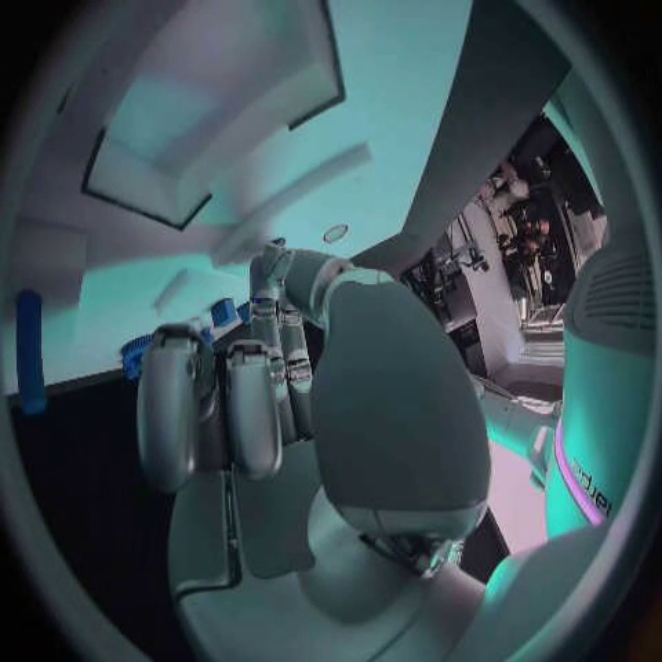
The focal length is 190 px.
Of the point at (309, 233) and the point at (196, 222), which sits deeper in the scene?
The point at (309, 233) is further.

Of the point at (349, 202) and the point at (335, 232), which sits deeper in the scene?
The point at (335, 232) is further.

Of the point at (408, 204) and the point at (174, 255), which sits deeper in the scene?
The point at (408, 204) is further.

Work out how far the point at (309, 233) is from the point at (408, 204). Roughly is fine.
~11 centimeters

